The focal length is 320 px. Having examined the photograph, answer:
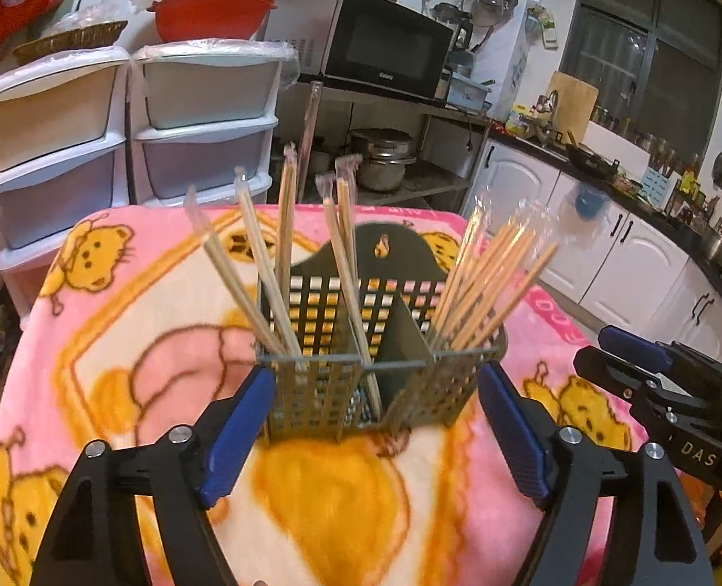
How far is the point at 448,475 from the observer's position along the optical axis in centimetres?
24.3

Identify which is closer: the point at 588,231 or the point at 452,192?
the point at 588,231

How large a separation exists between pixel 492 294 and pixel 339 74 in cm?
71.5

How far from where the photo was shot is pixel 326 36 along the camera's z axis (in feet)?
1.972

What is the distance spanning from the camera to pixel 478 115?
1.418 metres

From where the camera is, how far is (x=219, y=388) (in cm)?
26.7

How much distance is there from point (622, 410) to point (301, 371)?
44.2 cm

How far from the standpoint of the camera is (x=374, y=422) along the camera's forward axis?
10.20 inches

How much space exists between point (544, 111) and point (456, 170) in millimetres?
662

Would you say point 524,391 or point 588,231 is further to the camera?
point 588,231

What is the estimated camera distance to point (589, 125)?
1.459 m

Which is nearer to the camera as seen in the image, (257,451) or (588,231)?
(257,451)

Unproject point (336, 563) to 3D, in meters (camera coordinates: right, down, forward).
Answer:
(-0.019, 0.192, 0.170)

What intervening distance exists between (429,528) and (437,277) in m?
0.208

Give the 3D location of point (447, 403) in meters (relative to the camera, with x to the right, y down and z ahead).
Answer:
(0.074, 0.095, 0.261)

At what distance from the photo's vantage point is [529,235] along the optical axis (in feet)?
0.709

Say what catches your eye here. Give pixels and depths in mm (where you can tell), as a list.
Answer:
- rack [371, 354]
- pink blanket [350, 506]: 209 mm

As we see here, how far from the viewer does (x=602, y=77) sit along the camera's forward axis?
134.9cm
